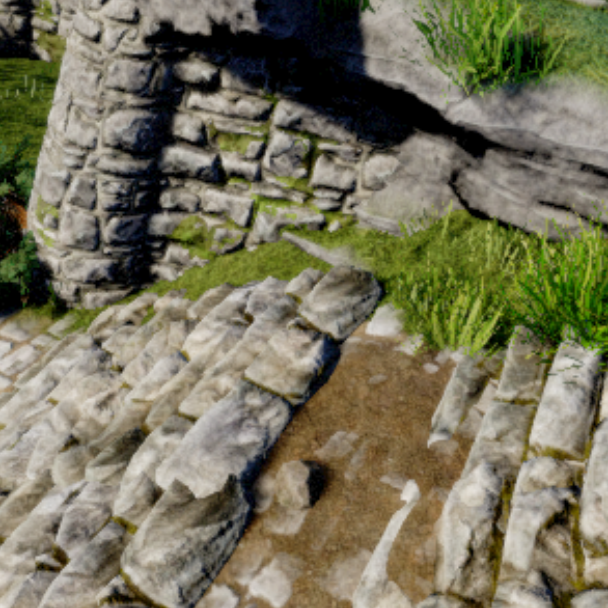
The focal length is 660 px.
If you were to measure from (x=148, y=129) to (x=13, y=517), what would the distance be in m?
3.71

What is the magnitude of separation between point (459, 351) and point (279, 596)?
219 centimetres

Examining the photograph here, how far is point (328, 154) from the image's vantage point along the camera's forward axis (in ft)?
21.5

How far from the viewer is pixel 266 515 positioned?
13.6 ft

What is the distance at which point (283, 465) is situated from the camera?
4.30 metres

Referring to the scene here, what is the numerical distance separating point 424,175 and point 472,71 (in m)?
1.50

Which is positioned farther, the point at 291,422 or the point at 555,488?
the point at 291,422

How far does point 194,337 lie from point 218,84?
8.23 ft

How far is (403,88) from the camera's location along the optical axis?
545cm

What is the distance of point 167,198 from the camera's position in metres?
7.16

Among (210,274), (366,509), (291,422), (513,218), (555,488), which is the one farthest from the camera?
(210,274)

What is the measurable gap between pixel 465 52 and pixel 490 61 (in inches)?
9.7

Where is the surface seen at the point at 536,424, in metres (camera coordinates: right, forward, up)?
(1.45, 4.08, -0.73)

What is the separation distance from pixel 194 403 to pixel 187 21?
3.27 metres

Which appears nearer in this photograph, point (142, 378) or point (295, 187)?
point (142, 378)

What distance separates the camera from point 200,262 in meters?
7.43

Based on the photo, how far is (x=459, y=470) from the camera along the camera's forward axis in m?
4.23

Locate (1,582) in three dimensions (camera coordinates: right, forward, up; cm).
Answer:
(-179, 433, -164)

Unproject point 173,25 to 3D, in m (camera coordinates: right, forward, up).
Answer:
(-1.16, 5.88, 2.52)

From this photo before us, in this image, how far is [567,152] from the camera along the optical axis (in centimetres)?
472

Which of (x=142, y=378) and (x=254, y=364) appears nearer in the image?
(x=254, y=364)

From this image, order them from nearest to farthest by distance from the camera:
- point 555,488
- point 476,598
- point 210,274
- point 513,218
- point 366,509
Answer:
1. point 476,598
2. point 555,488
3. point 366,509
4. point 513,218
5. point 210,274

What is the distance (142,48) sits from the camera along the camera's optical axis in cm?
623
